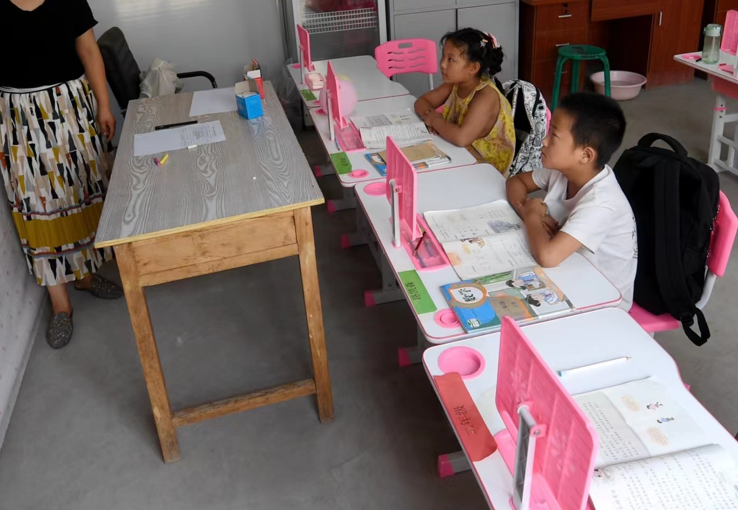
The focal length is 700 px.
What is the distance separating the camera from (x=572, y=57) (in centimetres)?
445

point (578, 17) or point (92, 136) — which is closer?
point (92, 136)

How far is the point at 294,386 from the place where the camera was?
225cm

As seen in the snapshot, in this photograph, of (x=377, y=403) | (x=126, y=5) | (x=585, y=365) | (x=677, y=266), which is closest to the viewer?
(x=585, y=365)

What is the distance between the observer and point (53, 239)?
2.68 m

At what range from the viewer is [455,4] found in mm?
4570

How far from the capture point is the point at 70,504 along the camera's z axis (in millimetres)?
2064

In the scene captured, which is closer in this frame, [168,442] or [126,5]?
[168,442]

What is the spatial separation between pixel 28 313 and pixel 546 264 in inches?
82.9

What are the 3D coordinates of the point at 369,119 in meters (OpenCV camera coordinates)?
(0.00, -0.53, 2.71)

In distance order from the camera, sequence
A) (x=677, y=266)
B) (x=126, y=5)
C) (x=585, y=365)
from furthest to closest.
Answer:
(x=126, y=5) > (x=677, y=266) > (x=585, y=365)

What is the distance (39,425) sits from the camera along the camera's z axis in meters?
2.36

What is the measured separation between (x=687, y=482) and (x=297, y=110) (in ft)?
13.6

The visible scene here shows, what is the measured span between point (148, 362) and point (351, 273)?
1.21 m

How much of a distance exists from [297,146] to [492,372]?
4.03 ft

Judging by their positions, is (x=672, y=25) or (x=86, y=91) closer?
(x=86, y=91)

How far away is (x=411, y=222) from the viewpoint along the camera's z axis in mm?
1789

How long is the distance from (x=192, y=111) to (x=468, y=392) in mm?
1874

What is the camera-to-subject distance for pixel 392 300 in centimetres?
284

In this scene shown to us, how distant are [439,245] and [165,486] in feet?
3.56

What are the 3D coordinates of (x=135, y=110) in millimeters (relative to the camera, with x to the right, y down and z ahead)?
(-952, -592, 2839)

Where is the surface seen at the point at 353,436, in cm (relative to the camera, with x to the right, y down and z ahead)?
(-5, 56, 221)

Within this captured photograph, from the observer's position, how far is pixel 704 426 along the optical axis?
1.22 metres
